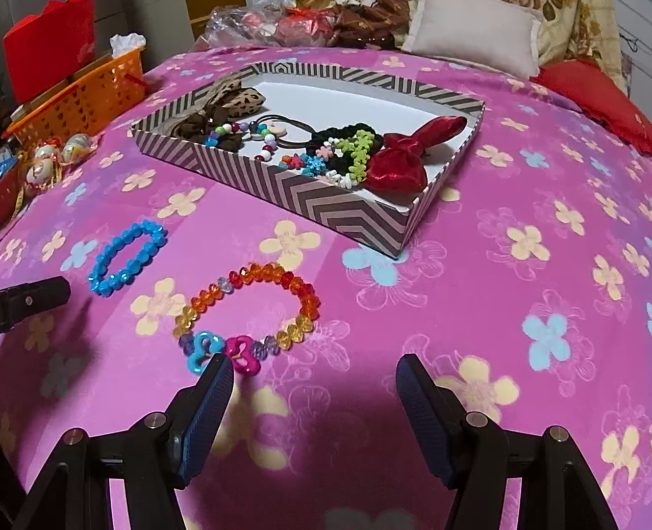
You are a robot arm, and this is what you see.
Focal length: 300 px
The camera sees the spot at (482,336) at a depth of 0.14 m.
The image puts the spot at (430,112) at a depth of 0.30 m.
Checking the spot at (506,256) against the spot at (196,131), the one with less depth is the spot at (506,256).
